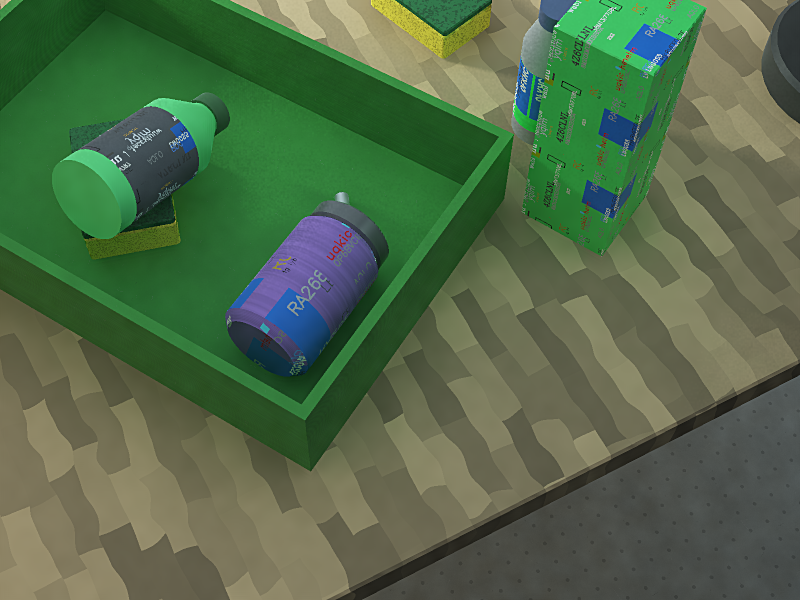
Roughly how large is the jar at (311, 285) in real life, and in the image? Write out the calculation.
True size: about 12.2 cm
Opposite edges: (252, 359), (367, 217)
Size in pixels = sqrt((367 - 252)^2 + (359 - 217)^2) = 183 px
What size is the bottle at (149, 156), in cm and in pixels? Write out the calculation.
True size: about 14.0 cm
Opposite edges: (65, 213), (225, 106)
Size in pixels = sqrt((225 - 65)^2 + (213 - 106)^2) = 192 px
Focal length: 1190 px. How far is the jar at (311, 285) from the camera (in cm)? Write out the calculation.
Distance = focal length * true size / size in pixels = 1190 * 12.2 / 183 = 79.3 cm
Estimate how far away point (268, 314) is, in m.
0.751
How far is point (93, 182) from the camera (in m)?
0.758
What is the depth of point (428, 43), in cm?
96.0
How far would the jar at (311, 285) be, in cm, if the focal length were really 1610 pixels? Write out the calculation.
Distance = focal length * true size / size in pixels = 1610 * 12.2 / 183 = 107.3 cm
